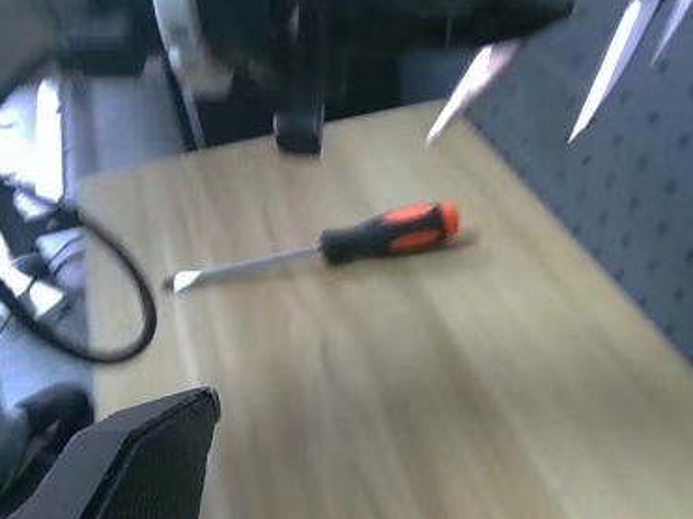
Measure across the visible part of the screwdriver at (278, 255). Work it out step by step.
True span ≈ 18.8 cm
Opposite edges: (167, 278), (458, 220)
Span in pixels = √((458 - 167)² + (278 - 220)²) = 297 px
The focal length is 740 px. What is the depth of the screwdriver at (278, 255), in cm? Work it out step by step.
Distance from the camera = focal length × true span / span in pixels = 740 × 18.8 / 297 = 46.8 cm
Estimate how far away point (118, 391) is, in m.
0.393
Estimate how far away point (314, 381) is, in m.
0.393
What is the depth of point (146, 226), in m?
0.519
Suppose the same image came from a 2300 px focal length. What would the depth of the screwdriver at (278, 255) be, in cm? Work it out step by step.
Distance from the camera = focal length × true span / span in pixels = 2300 × 18.8 / 297 = 145.6 cm
